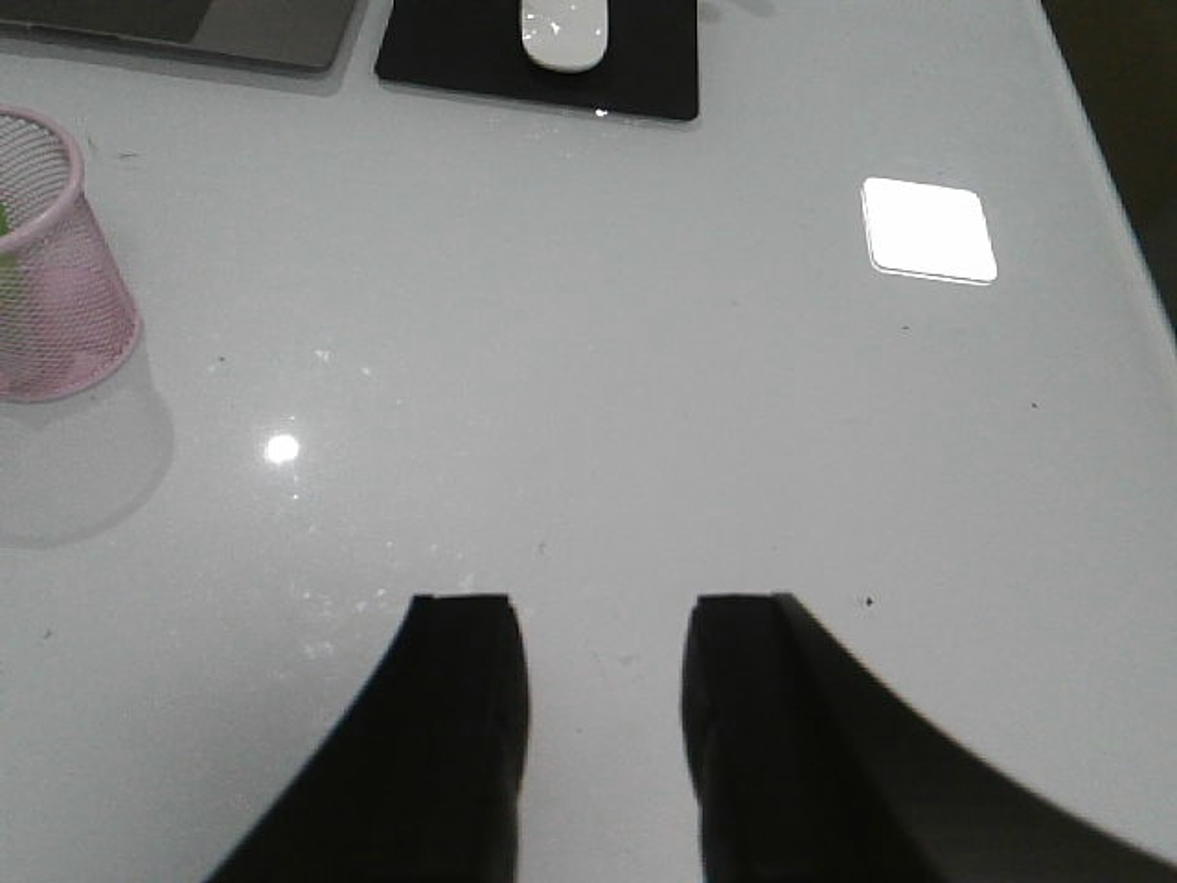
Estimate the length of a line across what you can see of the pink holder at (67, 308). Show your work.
Actual span ~ 11.5 cm
Opposite edges: (70, 137), (70, 392)
Span in pixels = 392 - 137 = 255 px
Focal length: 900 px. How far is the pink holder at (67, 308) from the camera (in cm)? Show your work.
Distance from the camera = focal length * actual span / span in pixels = 900 * 11.5 / 255 = 40.6 cm
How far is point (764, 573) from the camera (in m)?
0.41
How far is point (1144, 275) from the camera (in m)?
0.55
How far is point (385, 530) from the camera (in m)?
0.40
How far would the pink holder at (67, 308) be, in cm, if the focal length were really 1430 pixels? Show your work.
Distance from the camera = focal length * actual span / span in pixels = 1430 * 11.5 / 255 = 64.5 cm
